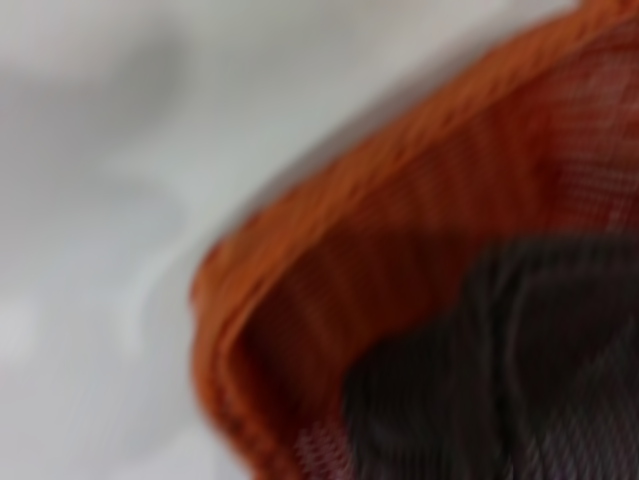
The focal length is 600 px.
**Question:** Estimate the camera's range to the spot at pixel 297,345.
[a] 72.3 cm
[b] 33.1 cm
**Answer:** [b] 33.1 cm

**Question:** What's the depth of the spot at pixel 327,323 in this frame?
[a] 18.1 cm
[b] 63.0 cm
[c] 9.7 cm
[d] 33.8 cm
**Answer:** [d] 33.8 cm

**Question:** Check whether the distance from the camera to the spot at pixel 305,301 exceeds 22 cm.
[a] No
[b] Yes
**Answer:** [b] Yes

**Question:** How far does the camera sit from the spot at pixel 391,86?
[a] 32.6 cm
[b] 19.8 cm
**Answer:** [a] 32.6 cm

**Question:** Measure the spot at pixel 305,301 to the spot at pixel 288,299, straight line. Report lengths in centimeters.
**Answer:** 1.1 cm.

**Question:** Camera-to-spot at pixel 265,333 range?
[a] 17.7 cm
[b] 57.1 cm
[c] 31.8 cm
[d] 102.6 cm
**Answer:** [c] 31.8 cm

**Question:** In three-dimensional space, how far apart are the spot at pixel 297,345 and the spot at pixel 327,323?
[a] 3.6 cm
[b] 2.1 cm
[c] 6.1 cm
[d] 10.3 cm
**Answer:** [b] 2.1 cm

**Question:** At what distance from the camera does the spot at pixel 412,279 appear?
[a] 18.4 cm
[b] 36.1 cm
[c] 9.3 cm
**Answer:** [b] 36.1 cm

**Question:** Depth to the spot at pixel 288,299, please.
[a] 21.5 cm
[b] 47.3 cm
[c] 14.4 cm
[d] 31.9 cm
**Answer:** [d] 31.9 cm

